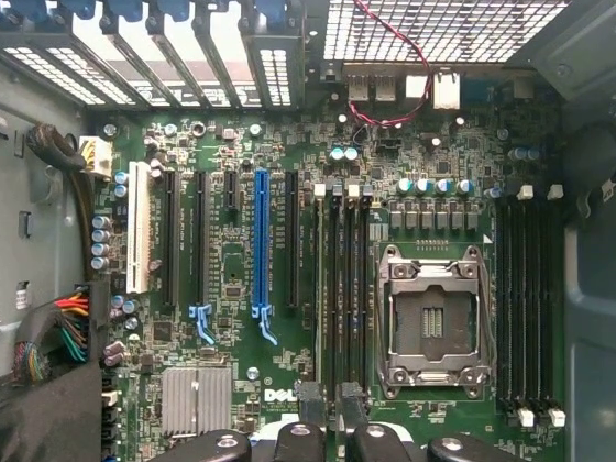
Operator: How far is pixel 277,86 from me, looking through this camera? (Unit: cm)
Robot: approximately 25.2 cm
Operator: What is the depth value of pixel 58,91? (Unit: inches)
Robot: approximately 10.2 in
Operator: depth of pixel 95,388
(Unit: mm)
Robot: approximately 261 mm
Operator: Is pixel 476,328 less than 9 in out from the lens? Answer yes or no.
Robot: no
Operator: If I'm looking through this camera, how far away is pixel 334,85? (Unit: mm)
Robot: approximately 288 mm
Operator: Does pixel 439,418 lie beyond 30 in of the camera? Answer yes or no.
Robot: no
